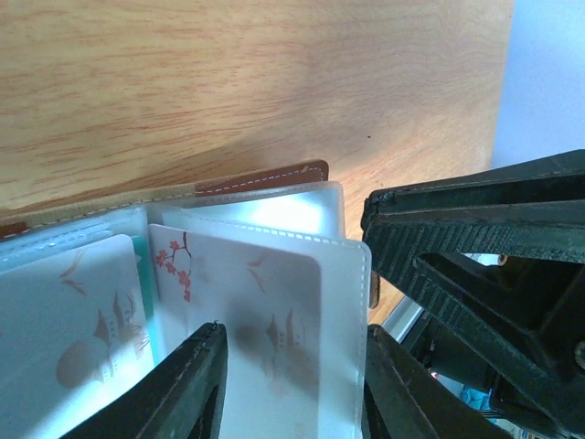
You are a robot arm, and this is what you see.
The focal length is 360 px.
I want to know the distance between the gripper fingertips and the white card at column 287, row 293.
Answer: Distance from the claw tips to the white card at column 287, row 293 is estimated at 0.9in.
